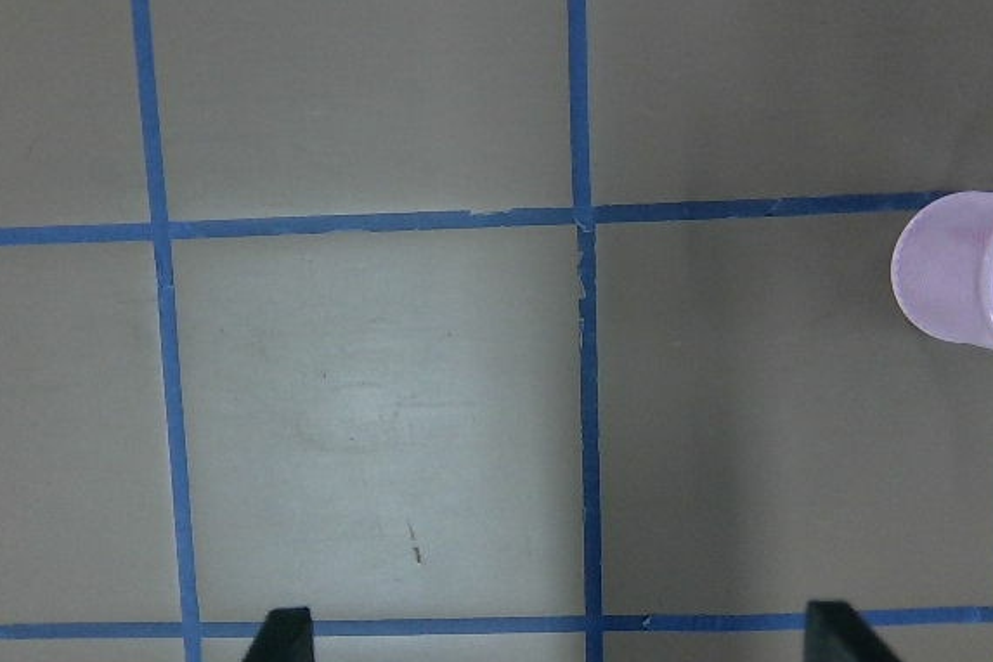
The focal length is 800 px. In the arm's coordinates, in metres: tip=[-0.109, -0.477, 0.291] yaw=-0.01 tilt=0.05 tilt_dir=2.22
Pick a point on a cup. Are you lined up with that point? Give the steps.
Cup: pixel (973, 285)
Where the gripper would land: (534, 394)
Error right in the image: about 0.197 m
Error up in the image: about 0.060 m
Image right, in the arm's axes = (cos(yaw), sin(yaw)) = (cos(-0.01), sin(-0.01)) = (1.000, -0.010)
Image up, in the arm's axes = (-sin(yaw), cos(yaw)) = (0.010, 1.000)
Move = error right * image right + error up * image up = 0.197 * (1.000, -0.010) + 0.060 * (0.010, 1.000) = (0.198, 0.058) m
Goal = tip + move = (-0.109, -0.477) + (0.198, 0.058) = (0.089, -0.419) m
Length of the move = sqrt(0.198^2 + 0.058^2) = 0.206 m
Lined up (within 0.02 m)? 0.206 >= 0.02, so no
